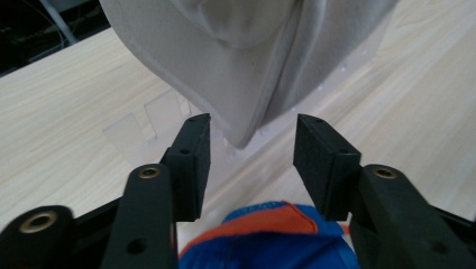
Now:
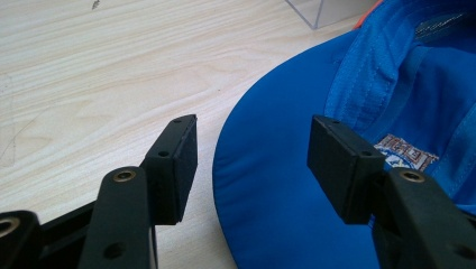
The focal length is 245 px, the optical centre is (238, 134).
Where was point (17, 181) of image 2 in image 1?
out of view
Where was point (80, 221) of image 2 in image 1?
on the gripper
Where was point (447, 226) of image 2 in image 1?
on the gripper
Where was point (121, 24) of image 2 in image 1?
out of view
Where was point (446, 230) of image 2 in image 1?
on the gripper
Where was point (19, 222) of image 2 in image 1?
on the gripper
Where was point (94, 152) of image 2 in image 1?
out of view
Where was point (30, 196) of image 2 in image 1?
out of view
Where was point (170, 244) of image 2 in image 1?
out of view
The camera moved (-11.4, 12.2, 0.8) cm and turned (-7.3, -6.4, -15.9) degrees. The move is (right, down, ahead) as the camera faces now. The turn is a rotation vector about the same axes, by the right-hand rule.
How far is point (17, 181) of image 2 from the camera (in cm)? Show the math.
In image 1: out of view, so can't triangulate
Depth ≈ 14.6 cm
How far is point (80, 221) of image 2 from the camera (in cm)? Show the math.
In image 1: it moves with the camera, so can't triangulate
Depth ≈ 6.8 cm
